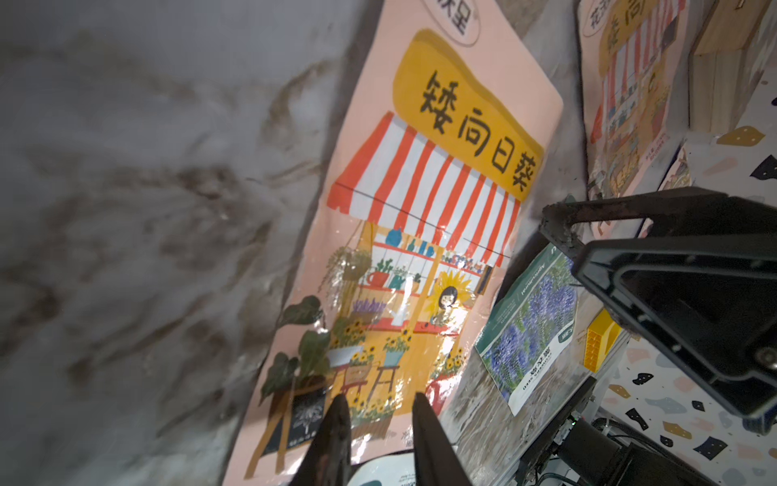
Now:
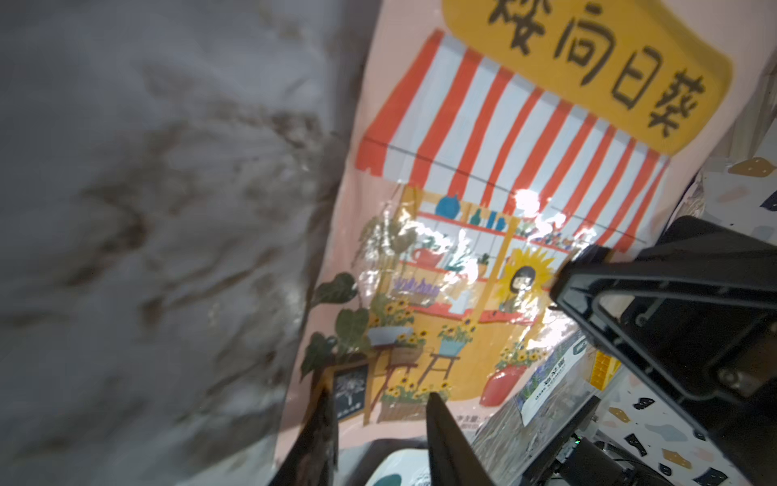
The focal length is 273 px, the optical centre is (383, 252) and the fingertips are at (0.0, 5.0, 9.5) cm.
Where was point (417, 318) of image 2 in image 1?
[368, 335]
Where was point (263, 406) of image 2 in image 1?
[218, 439]
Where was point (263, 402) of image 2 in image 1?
[218, 435]
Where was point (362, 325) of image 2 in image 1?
[324, 347]
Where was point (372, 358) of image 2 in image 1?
[330, 380]
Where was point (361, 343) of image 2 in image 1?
[322, 365]
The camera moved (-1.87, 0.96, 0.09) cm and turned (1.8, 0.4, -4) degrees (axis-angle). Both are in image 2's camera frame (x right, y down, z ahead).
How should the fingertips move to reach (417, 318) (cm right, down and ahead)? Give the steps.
In image 1: (368, 335)
Lens distortion: small
Corrected for the turn = (368, 335) rotated by (-1.8, -0.4, 4) degrees = (360, 343)
Disparity in x = 360 − 417 = -57 px
Pixels from centre = 360 − 383 = -23 px
Depth = (focal length × move right − pixels from centre × move ahead) / disparity = (273 × (-1.87) − (-23) × 0.09) / (-57) = (-510.51 − (-2.07)) / (-57) = -508.44 / (-57) = 8.9 cm
Right of the camera ≈ 1.1 cm
Down from the camera ≈ 2.0 cm
Offset = (right, down, depth) − fingertips = (1.1, 2.0, 8.9) − (0.0, 5.0, 9.5) = (1.1, -3.0, -0.6) cm
Between the fingers? no
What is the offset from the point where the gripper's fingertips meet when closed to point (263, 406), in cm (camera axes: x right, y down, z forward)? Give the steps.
In image 1: (218, 439)
Lens distortion: small
Corrected for the turn = (218, 439) rotated by (-1.8, -0.4, 4) degrees = (198, 440)
Disparity in x = 198 − 263 = -65 px
Pixels from centre = 198 − 383 = -185 px
Depth = (focal length × move right − pixels from centre × move ahead) / disparity = (273 × (-1.87) − (-185) × 0.09) / (-65) = (-510.51 − (-16.65)) / (-65) = -493.86 / (-65) = 7.6 cm
Right of the camera ≈ -3.4 cm
Down from the camera ≈ 4.0 cm
Offset = (right, down, depth) − fingertips = (-3.4, 4.0, 7.6) − (0.0, 5.0, 9.5) = (-3.4, -1.0, -1.9) cm
Between the fingers? no
